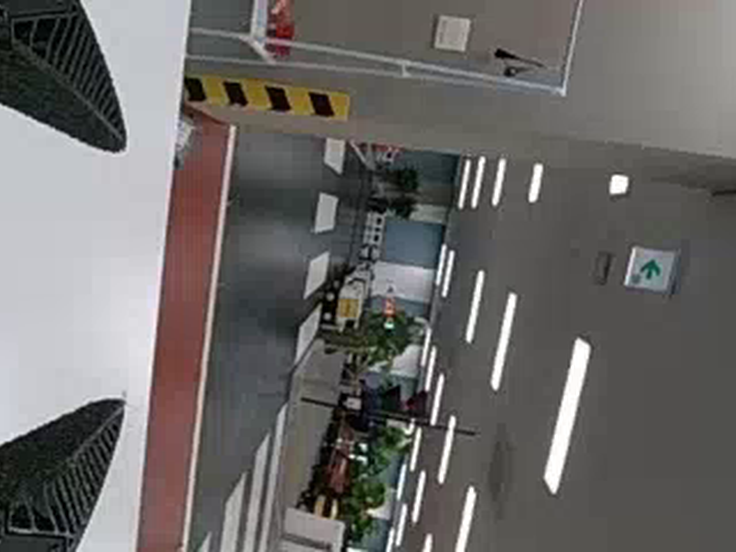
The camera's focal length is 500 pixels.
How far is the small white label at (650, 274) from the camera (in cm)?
283.8
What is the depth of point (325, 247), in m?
8.057
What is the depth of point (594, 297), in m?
3.991
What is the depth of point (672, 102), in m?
1.876
